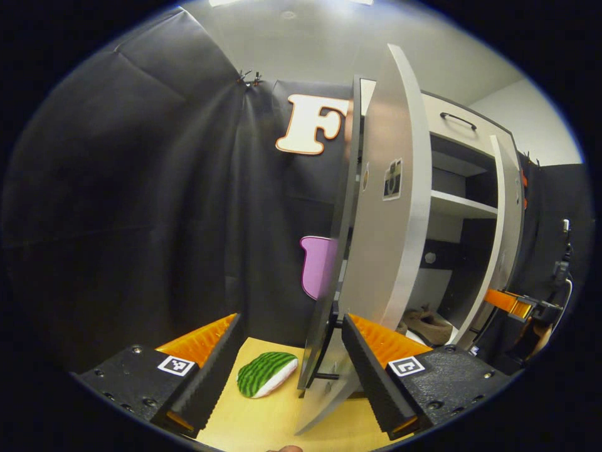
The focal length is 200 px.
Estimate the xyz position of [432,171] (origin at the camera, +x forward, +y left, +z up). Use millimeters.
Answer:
(581, -470, 223)

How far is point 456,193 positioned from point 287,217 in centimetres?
64.6

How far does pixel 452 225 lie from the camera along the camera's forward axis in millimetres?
590

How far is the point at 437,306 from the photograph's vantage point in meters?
0.618

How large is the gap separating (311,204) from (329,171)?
0.143 meters

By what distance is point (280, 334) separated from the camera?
0.738m

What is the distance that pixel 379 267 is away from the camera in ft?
0.538

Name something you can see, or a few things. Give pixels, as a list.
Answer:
- shoe cabinet [460, 129]

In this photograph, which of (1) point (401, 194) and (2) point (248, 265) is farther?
(2) point (248, 265)

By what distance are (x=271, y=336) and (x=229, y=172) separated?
0.770 metres

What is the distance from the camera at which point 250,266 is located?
2.343ft

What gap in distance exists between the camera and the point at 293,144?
25.89 inches

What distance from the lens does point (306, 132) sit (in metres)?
0.648

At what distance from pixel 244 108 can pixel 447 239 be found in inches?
37.90

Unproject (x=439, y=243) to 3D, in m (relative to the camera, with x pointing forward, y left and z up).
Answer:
(0.602, -0.506, -0.072)

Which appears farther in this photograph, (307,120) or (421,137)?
(307,120)

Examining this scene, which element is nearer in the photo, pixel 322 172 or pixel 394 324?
pixel 394 324

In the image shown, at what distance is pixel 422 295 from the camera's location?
624 millimetres
